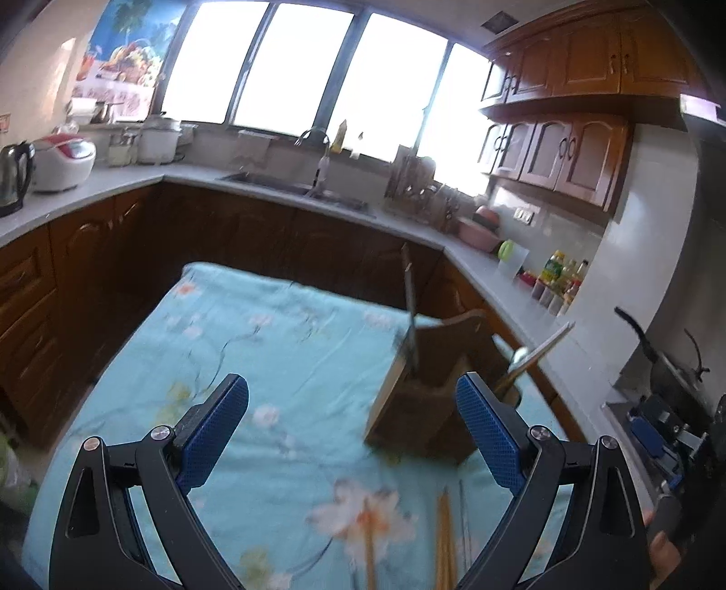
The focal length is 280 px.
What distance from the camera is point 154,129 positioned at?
109.5 cm

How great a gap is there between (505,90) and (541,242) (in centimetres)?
91.0

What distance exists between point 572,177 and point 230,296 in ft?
4.079

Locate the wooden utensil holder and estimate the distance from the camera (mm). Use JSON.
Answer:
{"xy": [427, 395], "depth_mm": 263}

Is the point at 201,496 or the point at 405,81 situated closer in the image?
the point at 201,496

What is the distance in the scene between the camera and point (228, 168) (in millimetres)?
1524

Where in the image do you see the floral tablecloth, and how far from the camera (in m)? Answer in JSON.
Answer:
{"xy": [282, 345], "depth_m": 0.424}

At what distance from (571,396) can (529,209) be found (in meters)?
1.360

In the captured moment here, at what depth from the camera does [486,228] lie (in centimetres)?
155.0

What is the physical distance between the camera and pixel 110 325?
91.5cm

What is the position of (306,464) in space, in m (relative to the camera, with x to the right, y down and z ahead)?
(-0.046, 0.181, 0.263)

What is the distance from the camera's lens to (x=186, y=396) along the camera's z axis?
281 millimetres

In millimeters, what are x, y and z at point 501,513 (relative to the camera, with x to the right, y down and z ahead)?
(197, 278, 240)

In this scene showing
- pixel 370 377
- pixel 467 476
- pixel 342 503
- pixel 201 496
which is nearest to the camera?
pixel 201 496

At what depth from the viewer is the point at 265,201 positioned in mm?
1154

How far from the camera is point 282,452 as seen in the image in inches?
10.53

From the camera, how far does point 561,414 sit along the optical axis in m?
0.446

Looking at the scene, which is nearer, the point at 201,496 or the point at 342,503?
the point at 201,496

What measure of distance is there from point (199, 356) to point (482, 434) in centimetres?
36.4
